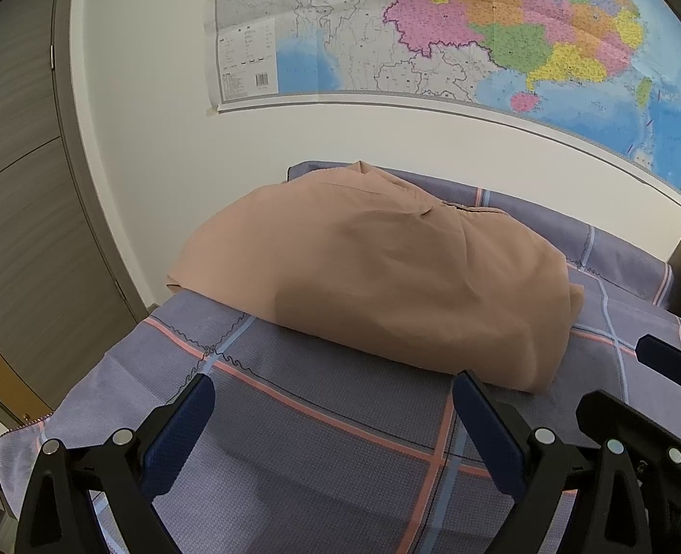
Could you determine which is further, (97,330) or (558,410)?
(97,330)

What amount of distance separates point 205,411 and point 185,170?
0.684 metres

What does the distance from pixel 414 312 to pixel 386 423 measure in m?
0.070

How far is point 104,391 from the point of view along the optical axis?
0.484 ft

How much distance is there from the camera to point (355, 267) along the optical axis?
0.658 ft

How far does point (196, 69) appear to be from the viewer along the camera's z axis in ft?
1.471

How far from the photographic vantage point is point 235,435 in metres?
0.135

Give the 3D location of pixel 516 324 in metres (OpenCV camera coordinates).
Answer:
(0.114, 0.030, 0.164)

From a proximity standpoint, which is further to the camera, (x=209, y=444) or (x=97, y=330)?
(x=97, y=330)

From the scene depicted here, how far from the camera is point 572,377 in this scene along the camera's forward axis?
0.481ft

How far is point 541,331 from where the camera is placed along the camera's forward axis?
160mm

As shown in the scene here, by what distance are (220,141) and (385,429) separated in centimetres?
59.4

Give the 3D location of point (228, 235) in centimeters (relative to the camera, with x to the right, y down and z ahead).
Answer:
(-9.6, -3.6, 24.0)

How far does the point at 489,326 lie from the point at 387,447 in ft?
0.312

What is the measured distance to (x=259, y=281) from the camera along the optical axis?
208 millimetres

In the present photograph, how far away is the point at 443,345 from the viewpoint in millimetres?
162

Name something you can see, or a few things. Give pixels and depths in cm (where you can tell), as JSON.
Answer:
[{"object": "purple checked cloth", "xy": [312, 470], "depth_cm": 12.1}, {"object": "large peach-tan garment", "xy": [379, 277], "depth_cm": 19.4}, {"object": "large map", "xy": [451, 42]}, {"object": "wood-grain door", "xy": [1, 191]}]

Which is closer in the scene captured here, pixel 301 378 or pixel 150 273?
pixel 301 378
